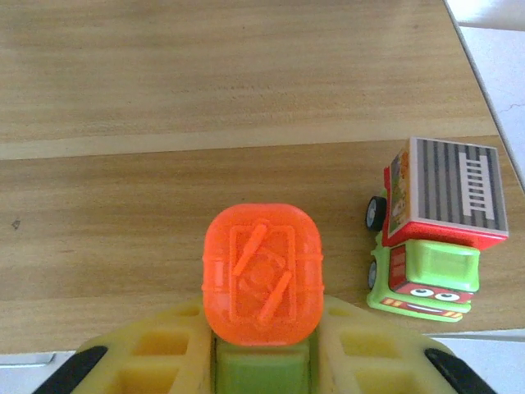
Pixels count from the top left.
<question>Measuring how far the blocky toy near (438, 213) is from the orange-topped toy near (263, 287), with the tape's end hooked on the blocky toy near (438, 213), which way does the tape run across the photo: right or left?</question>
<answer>left</answer>
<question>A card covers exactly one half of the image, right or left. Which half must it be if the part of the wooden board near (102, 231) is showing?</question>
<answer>right</answer>
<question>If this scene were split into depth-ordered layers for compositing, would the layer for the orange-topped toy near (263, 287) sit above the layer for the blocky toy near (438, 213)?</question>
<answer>yes</answer>
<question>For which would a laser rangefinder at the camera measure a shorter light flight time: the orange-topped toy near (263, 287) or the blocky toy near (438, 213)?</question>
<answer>the orange-topped toy</answer>
